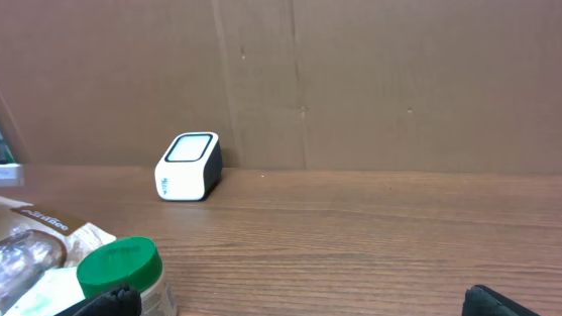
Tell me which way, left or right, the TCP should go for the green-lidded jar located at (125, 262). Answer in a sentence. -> With the gripper as reference, the green-lidded jar located at (125, 262) sits to the left.
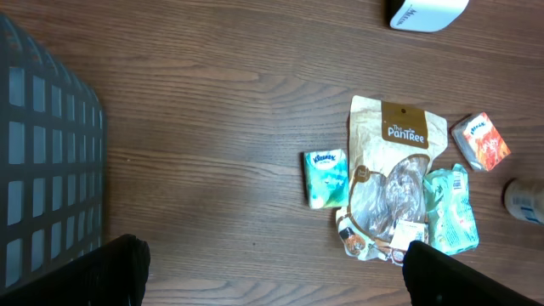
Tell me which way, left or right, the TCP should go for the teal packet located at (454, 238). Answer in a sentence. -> With the gripper as reference, the teal packet located at (454, 238) sits to the right.
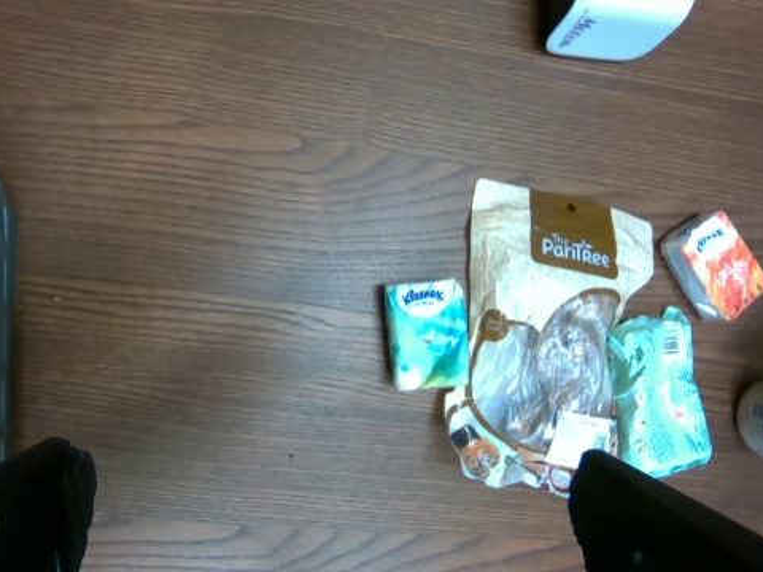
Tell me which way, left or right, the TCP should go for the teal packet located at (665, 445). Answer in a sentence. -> With the gripper as reference, the teal packet located at (665, 445) sits to the right.
